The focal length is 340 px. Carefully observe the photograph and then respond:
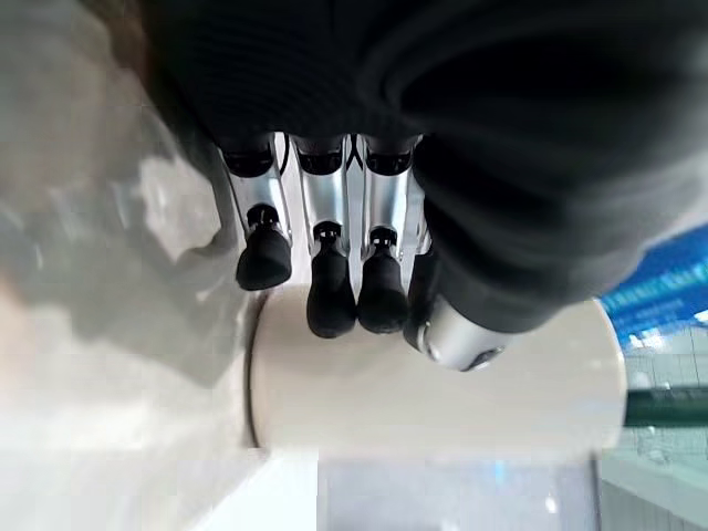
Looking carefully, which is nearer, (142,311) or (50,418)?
(50,418)

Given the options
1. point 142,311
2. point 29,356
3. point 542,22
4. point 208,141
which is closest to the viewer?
point 542,22

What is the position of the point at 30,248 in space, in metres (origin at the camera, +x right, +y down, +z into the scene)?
(-0.060, -0.007, 0.061)

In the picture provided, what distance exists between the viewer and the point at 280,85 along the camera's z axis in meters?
0.069

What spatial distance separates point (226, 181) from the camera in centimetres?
13.8

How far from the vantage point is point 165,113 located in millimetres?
98

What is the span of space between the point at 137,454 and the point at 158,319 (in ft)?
0.121

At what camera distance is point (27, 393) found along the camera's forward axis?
0.205ft

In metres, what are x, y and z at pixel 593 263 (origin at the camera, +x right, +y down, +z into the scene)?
(0.043, -0.004, 0.065)

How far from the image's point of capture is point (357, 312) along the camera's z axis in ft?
0.434

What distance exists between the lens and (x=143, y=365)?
96 millimetres

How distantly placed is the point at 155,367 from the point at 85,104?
0.068 metres

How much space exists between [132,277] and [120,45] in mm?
54

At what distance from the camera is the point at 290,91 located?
7.0cm

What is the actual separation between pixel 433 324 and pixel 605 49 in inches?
3.43

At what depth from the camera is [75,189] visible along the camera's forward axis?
7.0cm

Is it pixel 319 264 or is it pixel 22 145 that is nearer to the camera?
pixel 22 145

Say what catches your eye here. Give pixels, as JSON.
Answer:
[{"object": "dark green handle", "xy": [666, 408]}]
